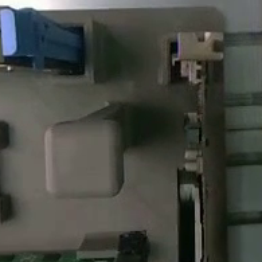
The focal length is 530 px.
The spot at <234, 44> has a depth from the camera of 0.342 m.
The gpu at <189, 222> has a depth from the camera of 0.274 m.
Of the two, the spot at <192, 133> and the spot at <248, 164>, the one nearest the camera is the spot at <192, 133>.
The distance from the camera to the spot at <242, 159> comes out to 0.350 m.
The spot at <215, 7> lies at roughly 0.339 m from the camera.
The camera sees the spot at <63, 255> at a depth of 0.350 m.
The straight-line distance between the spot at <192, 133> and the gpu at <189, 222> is 0.045 m.
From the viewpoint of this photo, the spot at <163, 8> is 0.339 m away.
